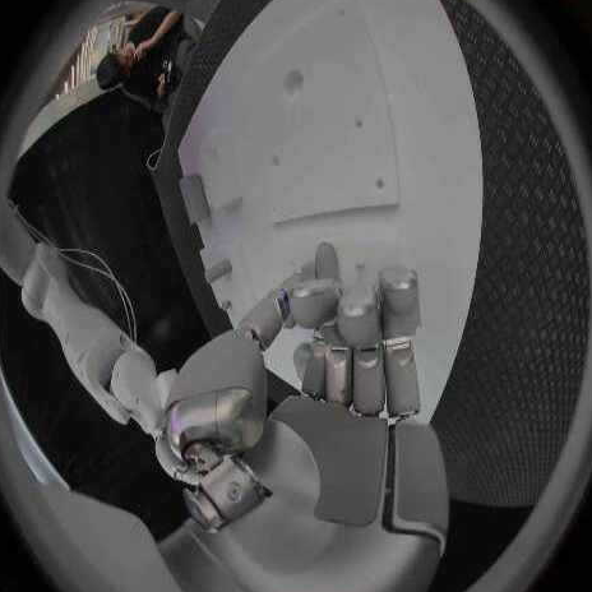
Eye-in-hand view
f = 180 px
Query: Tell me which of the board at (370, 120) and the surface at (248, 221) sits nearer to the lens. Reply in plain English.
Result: The board at (370, 120).
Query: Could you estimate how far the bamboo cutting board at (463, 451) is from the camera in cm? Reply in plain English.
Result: I don't see a bamboo cutting board.
